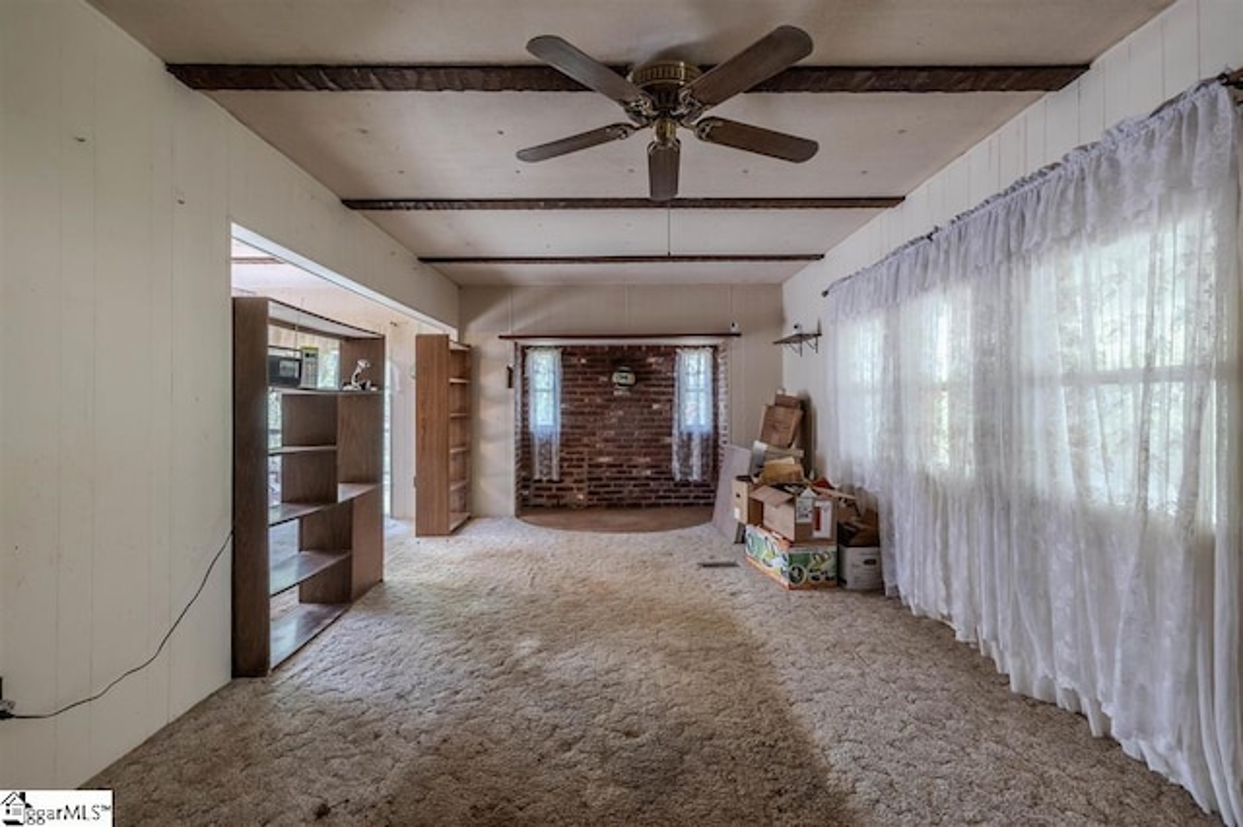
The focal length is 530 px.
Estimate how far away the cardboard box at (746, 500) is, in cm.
406.2
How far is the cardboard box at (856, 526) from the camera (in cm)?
347.1
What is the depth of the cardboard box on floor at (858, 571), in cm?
336.1
